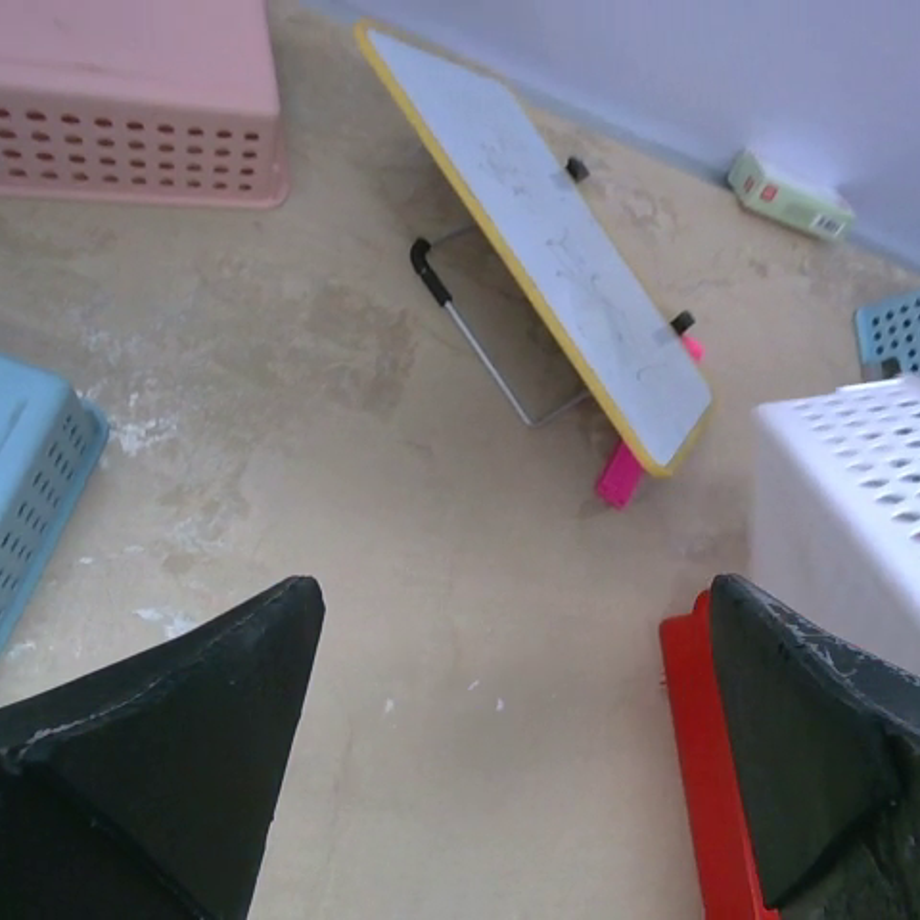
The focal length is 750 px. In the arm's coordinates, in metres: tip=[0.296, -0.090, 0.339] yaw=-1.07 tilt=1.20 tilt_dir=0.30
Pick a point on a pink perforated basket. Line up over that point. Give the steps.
Pink perforated basket: at (104, 100)
Where the gripper would land: (279, 672)
Offset right in the image ≈ -0.128 m
Offset up in the image ≈ 0.276 m
Image right, in the arm's axes = (cos(yaw), sin(yaw)) = (cos(-1.07), sin(-1.07)) = (0.480, -0.877)
Image up, in the arm's axes = (-sin(yaw), cos(yaw)) = (0.877, 0.480)
Move = offset right × image right + offset up × image up = -0.128 × (0.480, -0.877) + 0.276 × (0.877, 0.480) = (0.181, 0.245) m
Goal = tip + move = (0.296, -0.090) + (0.181, 0.245) = (0.477, 0.155) m
Distance to move = √(0.181² + 0.245²) = 0.305 m
Lined up already (within 0.02 m)? 0.305 ≥ 0.02, so no
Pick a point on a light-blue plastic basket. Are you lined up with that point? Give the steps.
Light-blue plastic basket: at (18, 441)
Where the gripper would land: (279, 672)
Offset right in the image ≈ -0.130 m
Offset up in the image ≈ 0.089 m
Image right, in the arm's axes = (cos(yaw), sin(yaw)) = (cos(-1.07), sin(-1.07)) = (0.480, -0.877)
Image up, in the arm's axes = (-sin(yaw), cos(yaw)) = (0.877, 0.480)
Move = offset right × image right + offset up × image up = -0.130 × (0.480, -0.877) + 0.089 × (0.877, 0.480) = (0.016, 0.157) m
Goal = tip + move = (0.296, -0.090) + (0.016, 0.157) = (0.312, 0.067) m
Distance to move = √(0.016² + 0.157²) = 0.158 m
Lined up (within 0.02 m)? 0.158 ≥ 0.02, so no
